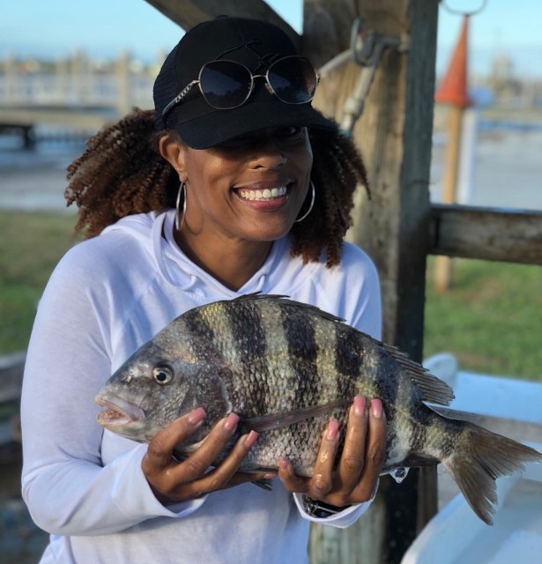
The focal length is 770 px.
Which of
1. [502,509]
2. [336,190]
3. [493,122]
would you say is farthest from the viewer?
[493,122]

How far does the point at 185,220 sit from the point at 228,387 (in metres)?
0.66

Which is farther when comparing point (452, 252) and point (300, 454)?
point (452, 252)

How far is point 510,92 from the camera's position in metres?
78.7

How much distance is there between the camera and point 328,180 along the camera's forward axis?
2238 millimetres

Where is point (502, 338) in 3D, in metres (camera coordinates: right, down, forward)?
(2.67, 0.66, 8.92)

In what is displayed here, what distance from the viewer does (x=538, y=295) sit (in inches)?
420

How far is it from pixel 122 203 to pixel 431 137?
1291mm

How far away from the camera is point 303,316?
67.7 inches

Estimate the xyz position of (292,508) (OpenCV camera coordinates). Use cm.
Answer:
(5, 58, 197)

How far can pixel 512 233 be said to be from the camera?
9.11ft

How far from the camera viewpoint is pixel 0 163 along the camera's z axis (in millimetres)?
29656

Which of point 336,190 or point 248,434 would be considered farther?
point 336,190

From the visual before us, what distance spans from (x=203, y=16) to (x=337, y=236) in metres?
0.92

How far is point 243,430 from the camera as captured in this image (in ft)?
5.23

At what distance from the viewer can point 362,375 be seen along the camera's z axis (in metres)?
1.70

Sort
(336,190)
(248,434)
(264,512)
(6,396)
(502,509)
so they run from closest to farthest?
(248,434) → (264,512) → (336,190) → (502,509) → (6,396)

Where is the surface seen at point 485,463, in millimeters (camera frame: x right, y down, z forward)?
(481, 409, 1740)

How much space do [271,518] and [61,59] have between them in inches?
2284

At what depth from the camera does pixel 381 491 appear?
3.02 m

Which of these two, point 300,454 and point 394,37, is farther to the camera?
point 394,37

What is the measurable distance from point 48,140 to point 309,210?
125ft

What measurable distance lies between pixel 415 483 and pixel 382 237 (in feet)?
3.26
